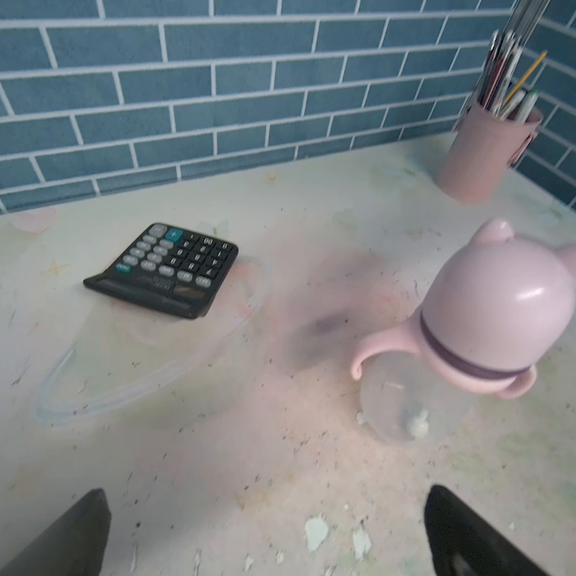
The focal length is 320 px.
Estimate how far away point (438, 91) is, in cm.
62.3
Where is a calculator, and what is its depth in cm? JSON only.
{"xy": [169, 272], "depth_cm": 35.2}
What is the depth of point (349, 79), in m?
0.53
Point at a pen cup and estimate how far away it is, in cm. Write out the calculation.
Position in the image: (492, 140)
Endpoints: (458, 131), (513, 163)
Size in pixels = sqrt((513 - 458)^2 + (163 - 131)^2) = 64 px
Real size ≈ 9.1 cm
Distance = focal length * real size / size in pixels = 320 * 9.1 / 64 = 45.5 cm
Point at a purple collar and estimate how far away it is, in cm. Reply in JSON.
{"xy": [476, 370], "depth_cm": 18.7}
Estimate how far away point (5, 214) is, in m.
0.41
